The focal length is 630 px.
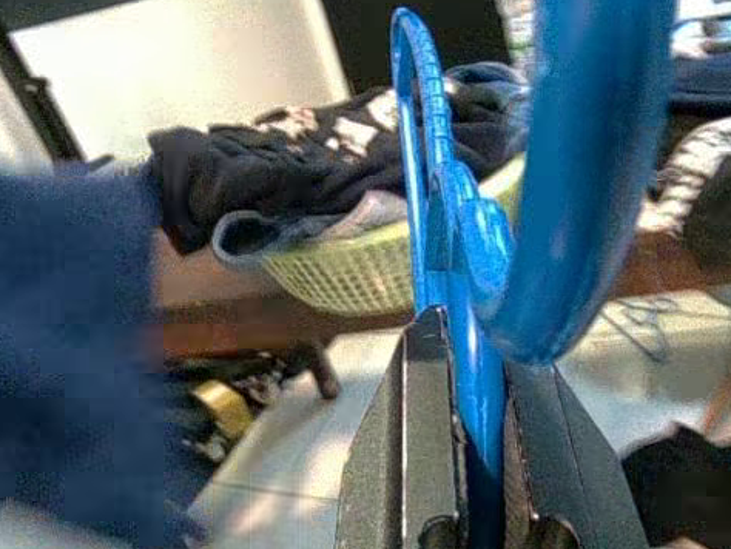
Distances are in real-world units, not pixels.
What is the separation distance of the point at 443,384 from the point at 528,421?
0.011m

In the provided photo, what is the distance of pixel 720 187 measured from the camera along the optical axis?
0.445 meters

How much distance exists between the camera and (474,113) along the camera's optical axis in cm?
60.4

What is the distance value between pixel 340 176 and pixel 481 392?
0.452 metres

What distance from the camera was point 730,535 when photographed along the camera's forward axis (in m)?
0.923

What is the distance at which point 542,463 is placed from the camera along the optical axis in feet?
0.229

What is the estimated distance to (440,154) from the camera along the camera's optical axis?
0.372 feet

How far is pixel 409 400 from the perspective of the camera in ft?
0.257

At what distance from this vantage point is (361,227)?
20.19 inches

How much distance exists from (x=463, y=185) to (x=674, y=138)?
1.507ft

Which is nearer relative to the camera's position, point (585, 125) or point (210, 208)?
point (585, 125)

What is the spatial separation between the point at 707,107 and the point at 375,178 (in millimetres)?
272

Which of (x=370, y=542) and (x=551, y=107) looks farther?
(x=370, y=542)

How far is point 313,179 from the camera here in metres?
0.512

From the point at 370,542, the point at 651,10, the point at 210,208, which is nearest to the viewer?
the point at 651,10

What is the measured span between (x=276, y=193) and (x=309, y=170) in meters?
0.032

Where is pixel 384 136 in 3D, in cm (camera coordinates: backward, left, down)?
(-56.5, -1.6, -12.3)

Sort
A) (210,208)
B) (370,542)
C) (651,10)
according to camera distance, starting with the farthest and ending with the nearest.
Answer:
(210,208) > (370,542) > (651,10)

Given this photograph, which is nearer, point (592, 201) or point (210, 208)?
point (592, 201)

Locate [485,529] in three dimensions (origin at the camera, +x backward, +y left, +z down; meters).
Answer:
(-0.075, -0.014, 0.030)

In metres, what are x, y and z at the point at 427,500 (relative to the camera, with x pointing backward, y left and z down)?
(-0.067, -0.006, 0.023)

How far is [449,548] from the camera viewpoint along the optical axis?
0.215 ft

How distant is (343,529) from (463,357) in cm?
2.6
